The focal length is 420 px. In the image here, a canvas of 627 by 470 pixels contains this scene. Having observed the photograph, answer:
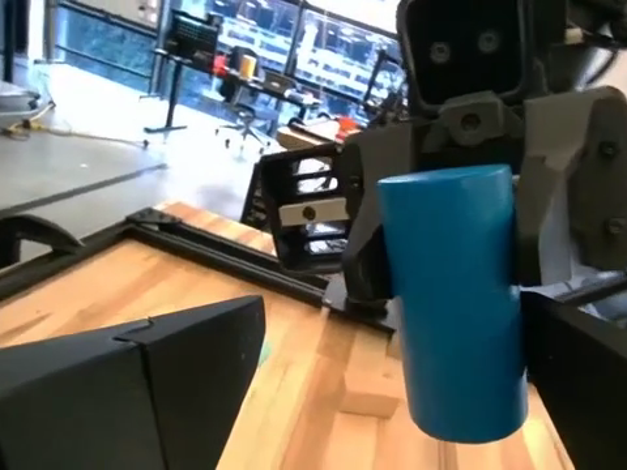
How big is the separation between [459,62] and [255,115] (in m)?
4.41

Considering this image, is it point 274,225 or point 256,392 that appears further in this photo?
point 256,392

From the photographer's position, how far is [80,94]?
4457mm

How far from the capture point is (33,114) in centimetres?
348.0

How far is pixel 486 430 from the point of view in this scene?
91mm

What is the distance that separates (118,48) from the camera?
4.43 meters

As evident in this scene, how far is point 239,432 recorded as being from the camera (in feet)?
1.25

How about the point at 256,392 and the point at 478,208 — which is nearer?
the point at 478,208

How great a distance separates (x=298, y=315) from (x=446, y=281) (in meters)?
0.51

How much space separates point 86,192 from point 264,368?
2653 millimetres

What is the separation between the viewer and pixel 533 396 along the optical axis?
553mm

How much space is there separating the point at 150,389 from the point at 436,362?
5.9cm

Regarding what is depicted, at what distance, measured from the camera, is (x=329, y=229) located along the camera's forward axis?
7.60 inches

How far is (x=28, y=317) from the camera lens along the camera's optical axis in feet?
1.45

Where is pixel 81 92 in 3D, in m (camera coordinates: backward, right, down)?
(-4.503, -2.345, -1.455)

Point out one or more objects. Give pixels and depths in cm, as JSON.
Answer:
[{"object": "darker blue cylinder block", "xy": [451, 300], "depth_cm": 8.7}]

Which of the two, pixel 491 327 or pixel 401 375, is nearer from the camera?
pixel 491 327

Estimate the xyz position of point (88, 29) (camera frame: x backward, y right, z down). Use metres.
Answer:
(-4.436, -2.247, -2.064)
